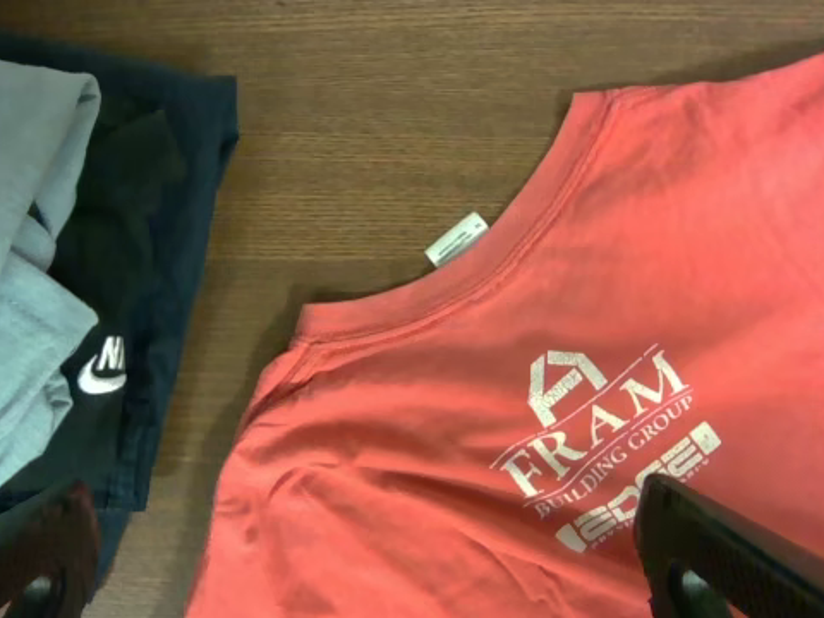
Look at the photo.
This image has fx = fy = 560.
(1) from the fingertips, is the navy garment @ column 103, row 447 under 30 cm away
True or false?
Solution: true
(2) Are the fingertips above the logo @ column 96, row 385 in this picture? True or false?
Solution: False.
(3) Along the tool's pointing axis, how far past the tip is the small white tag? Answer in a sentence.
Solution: Measured along the approach axis, the fingertips are short of the small white tag by 20 cm.
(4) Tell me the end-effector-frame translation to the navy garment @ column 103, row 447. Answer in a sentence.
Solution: In the gripper's frame, the offset from the fingertips to the navy garment @ column 103, row 447 is 11 cm left, 9 cm down and 12 cm forward.
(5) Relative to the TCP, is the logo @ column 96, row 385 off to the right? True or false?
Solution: false
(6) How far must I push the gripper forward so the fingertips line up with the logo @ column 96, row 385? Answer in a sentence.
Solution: In the gripper's forward direction, the gap from the tips to the logo @ column 96, row 385 measures 13 cm.
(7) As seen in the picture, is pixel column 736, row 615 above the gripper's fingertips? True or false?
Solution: False.
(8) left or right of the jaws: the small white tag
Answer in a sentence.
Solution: The small white tag lies to the gripper's right.
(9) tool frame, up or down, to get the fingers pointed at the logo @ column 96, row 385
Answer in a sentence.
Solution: For pointing at the logo @ column 96, row 385, the required vertical shift in the end effector's frame is down.
